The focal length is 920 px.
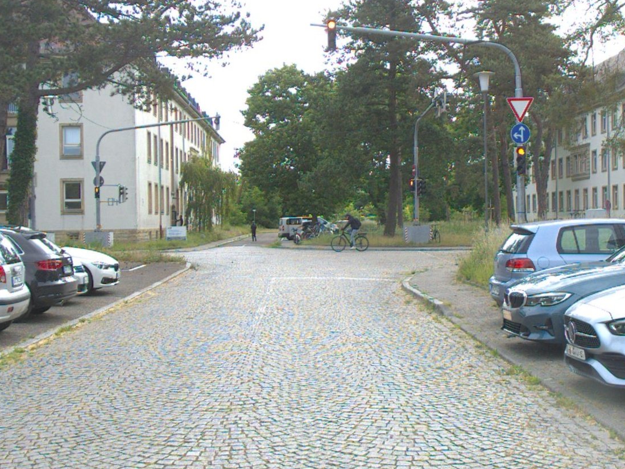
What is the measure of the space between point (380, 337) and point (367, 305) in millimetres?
4732

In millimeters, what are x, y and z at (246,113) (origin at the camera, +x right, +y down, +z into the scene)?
(-5019, -8803, 70281)

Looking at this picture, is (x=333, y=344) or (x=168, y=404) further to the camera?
(x=333, y=344)

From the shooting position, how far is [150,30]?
1127 inches

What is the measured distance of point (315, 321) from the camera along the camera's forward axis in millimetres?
14291

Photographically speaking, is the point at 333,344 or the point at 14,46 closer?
the point at 333,344

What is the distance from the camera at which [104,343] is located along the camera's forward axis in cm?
1224

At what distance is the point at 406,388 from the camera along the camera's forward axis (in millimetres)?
8485

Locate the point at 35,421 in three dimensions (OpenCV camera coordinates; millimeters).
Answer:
(-2202, 1415, 7393)

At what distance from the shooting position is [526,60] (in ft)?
155

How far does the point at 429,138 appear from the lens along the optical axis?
2066 inches

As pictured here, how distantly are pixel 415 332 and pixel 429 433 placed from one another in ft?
20.1

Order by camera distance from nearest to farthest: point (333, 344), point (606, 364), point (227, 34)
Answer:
1. point (606, 364)
2. point (333, 344)
3. point (227, 34)

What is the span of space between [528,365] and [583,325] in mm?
1691

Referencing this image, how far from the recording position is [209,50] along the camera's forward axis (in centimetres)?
3360

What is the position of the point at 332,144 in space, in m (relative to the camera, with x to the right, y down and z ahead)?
(1.21, -5.15, 55.28)

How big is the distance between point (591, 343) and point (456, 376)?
4.99 ft

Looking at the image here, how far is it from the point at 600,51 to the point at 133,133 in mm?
35417

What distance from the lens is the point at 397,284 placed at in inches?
905

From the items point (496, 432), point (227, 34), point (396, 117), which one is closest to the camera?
point (496, 432)

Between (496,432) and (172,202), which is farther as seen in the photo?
(172,202)

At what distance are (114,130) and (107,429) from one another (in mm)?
55675

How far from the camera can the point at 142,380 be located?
29.8 ft
